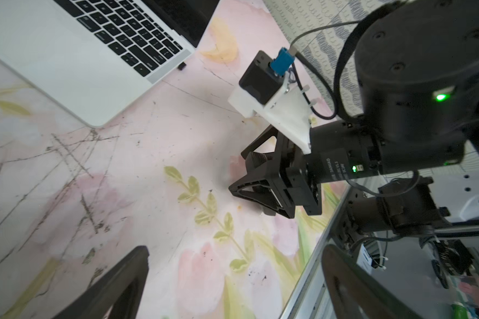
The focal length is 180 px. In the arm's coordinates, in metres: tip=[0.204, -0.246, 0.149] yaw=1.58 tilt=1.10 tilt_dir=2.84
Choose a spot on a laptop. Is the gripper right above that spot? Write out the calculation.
Laptop: at (61, 63)
Going straight down, the gripper lands at: (169, 264)
Gap right in the picture ≈ -0.157 m
Gap up in the picture ≈ 0.182 m
Picture right, in the arm's axes = (cos(yaw), sin(yaw)) = (cos(1.58), sin(1.58)) = (-0.009, 1.000)
Picture up, in the arm's axes = (-sin(yaw), cos(yaw)) = (-1.000, -0.009)
Move = gap right · picture right + gap up · picture up = -0.157 · (-0.009, 1.000) + 0.182 · (-1.000, -0.009) = (-0.181, -0.159) m
Target = tip + move = (0.204, -0.246) + (-0.181, -0.159) = (0.023, -0.405) m
Length of the move = √((-0.181)² + (-0.159)²) = 0.241 m
Lined up (within 0.02 m)? 0.241 ≥ 0.02, so no
